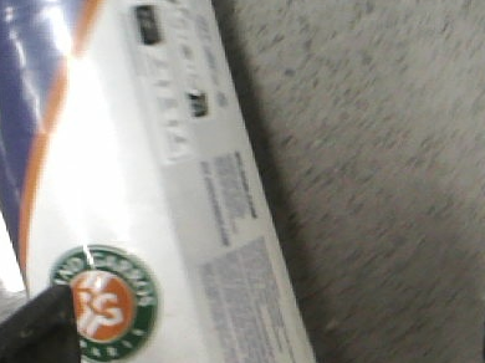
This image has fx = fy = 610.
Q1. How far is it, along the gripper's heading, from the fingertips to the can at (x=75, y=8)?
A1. about 3.6 centimetres

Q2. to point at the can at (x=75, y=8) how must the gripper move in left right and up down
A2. left: 4.4 centimetres, then up: 5.5 centimetres

